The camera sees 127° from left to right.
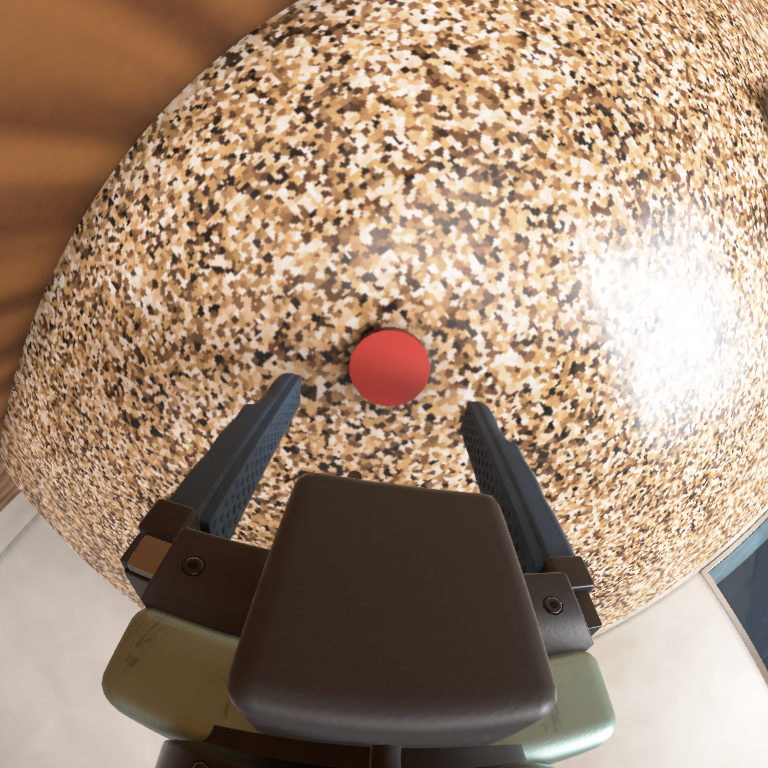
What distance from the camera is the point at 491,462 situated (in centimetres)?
12.1

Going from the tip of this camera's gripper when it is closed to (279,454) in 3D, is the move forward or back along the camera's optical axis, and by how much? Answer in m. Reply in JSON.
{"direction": "forward", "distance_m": 0.053}

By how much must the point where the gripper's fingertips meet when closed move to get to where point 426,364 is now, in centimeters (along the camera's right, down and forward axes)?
(2.3, -2.0, 1.8)

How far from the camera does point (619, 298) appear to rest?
17.4 centimetres

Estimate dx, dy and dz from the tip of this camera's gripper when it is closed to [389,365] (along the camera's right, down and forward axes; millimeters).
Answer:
(3, -19, 19)

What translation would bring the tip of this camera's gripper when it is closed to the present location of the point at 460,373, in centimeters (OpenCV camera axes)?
(4.4, -1.5, 2.8)

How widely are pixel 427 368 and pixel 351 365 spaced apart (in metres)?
0.041

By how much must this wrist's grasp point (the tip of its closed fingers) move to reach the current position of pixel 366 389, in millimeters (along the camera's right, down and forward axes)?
(-9, -6, 24)

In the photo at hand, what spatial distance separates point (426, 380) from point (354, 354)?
42mm

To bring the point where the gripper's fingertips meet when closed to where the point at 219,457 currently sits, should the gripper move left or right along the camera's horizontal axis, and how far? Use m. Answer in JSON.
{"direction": "left", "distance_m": 0.049}

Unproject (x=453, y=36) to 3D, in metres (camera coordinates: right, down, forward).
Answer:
(0.038, -0.190, 0.119)

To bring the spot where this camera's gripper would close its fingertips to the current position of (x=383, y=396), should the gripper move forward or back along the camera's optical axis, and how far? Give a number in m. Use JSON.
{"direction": "forward", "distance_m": 0.026}

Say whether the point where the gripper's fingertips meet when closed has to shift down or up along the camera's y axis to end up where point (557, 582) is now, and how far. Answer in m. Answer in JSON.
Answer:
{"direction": "down", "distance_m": 0.032}

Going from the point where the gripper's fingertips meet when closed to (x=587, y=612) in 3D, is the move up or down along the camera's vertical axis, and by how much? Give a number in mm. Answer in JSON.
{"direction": "down", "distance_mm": 44}

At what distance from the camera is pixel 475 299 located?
7.07 inches

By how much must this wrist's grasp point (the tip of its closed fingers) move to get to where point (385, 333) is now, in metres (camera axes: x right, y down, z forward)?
(0.001, -0.036, 0.012)

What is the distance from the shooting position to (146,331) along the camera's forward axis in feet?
0.622

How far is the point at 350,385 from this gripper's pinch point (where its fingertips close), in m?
0.038

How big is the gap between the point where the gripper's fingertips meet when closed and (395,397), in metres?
0.027

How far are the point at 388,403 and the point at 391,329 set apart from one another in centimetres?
4.2
